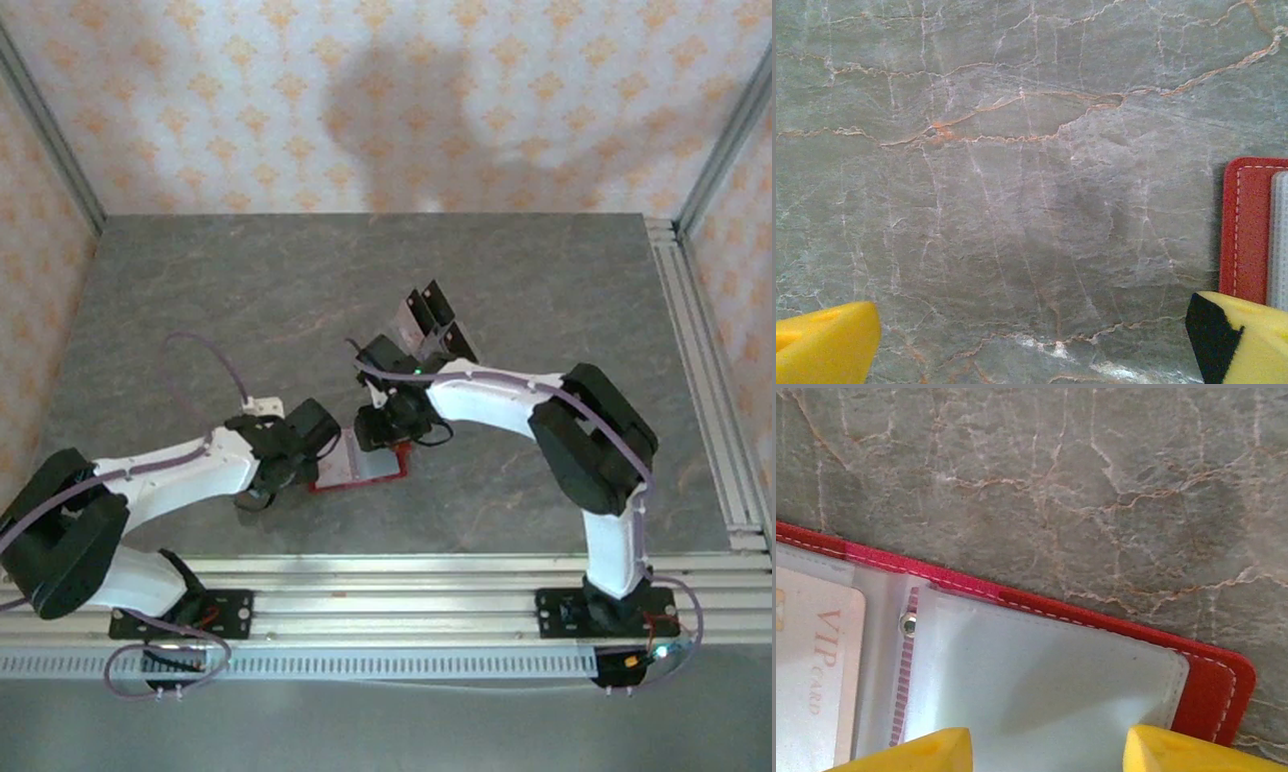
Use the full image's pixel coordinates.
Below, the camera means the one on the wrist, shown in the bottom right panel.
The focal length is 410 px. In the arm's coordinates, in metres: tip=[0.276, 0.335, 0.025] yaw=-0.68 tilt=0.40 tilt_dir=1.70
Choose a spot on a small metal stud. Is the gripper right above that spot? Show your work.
Small metal stud: pixel (906, 622)
Where the gripper would land: (1051, 739)
Offset right in the image ≈ -0.038 m
Offset up in the image ≈ 0.025 m
Image right, in the arm's axes = (cos(yaw), sin(yaw)) = (cos(-0.68), sin(-0.68)) = (0.778, -0.629)
Image up, in the arm's axes = (-sin(yaw), cos(yaw)) = (0.629, 0.778)
Move = offset right * image right + offset up * image up = -0.038 * (0.778, -0.629) + 0.025 * (0.629, 0.778) = (-0.014, 0.043) m
Target = tip + move = (0.276, 0.335) + (-0.014, 0.043) = (0.262, 0.378) m
Length of the move = sqrt((-0.014)^2 + 0.043^2) = 0.045 m
Lined up (within 0.02 m)? 0.045 >= 0.02, so no
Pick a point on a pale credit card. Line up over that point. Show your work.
Pale credit card: pixel (787, 677)
Where the gripper would land: (1051, 739)
Offset right in the image ≈ -0.070 m
Offset up in the image ≈ 0.010 m
Image right, in the arm's axes = (cos(yaw), sin(yaw)) = (cos(-0.68), sin(-0.68)) = (0.778, -0.629)
Image up, in the arm's axes = (-sin(yaw), cos(yaw)) = (0.629, 0.778)
Move = offset right * image right + offset up * image up = -0.070 * (0.778, -0.629) + 0.010 * (0.629, 0.778) = (-0.048, 0.052) m
Target = tip + move = (0.276, 0.335) + (-0.048, 0.052) = (0.228, 0.387) m
Length of the move = sqrt((-0.048)^2 + 0.052^2) = 0.071 m
Already lined up (within 0.02 m)? 0.071 >= 0.02, so no
